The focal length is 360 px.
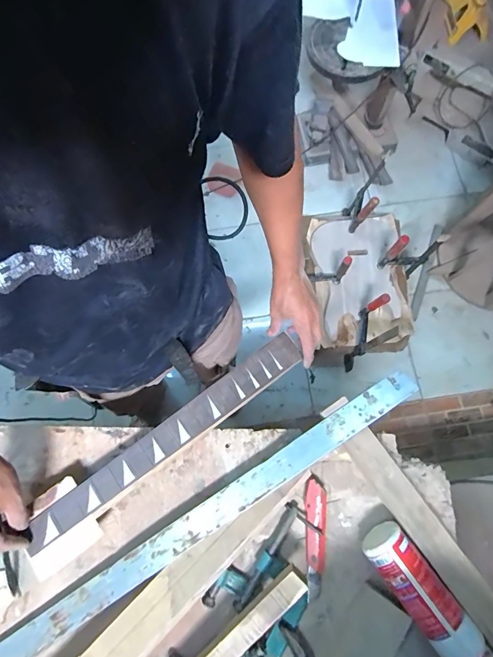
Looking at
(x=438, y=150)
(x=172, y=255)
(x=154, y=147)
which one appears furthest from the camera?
(x=438, y=150)

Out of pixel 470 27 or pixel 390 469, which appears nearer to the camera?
pixel 390 469

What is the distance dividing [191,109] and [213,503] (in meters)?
0.522

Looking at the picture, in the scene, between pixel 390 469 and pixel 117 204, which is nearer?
pixel 117 204

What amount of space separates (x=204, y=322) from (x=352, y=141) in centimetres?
134.3

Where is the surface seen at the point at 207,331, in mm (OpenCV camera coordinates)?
(-57, 5, 521)

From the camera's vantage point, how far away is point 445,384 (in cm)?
130.8

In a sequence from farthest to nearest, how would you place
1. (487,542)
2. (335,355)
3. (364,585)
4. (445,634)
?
(335,355) → (487,542) → (364,585) → (445,634)

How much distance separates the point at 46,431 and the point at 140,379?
0.250 metres

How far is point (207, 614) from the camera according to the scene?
55.2cm

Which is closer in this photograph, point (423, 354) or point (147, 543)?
point (147, 543)

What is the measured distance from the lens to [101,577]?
53.7 cm

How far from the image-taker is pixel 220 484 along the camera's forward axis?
23.42 inches

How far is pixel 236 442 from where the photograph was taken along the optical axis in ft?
1.992

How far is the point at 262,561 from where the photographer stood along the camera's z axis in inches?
21.32

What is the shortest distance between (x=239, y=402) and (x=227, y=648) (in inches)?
12.87

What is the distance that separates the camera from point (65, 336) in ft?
1.061

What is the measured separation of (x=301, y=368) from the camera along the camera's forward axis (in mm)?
1334

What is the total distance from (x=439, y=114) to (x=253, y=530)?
166.4cm

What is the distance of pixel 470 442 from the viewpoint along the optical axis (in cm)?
125.2

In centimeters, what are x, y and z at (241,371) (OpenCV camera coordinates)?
(-0.9, 7.5, 62.3)

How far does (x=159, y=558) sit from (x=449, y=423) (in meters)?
1.117

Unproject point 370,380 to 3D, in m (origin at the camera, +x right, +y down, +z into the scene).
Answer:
(0.452, 0.191, 1.317)
